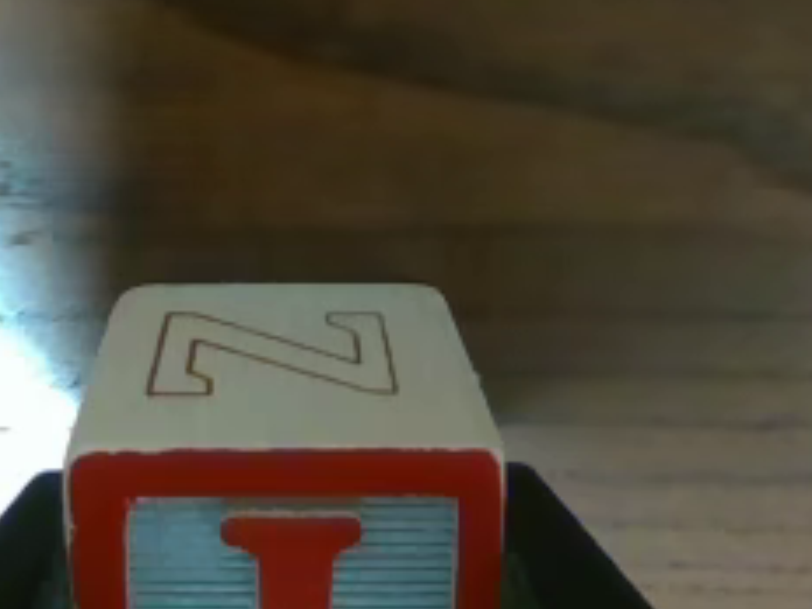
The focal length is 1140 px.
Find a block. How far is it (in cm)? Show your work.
Location: (288, 446)
Endpoints: (68, 530), (498, 530)
Apparent size = 498 − 68 = 430 px
Actual size ≈ 2.9 cm
Distance = focal length × actual size / apparent size = 1140 × 2.9 / 430 = 7.7 cm
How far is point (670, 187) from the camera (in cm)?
10.3
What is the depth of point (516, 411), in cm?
10.8
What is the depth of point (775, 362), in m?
0.11
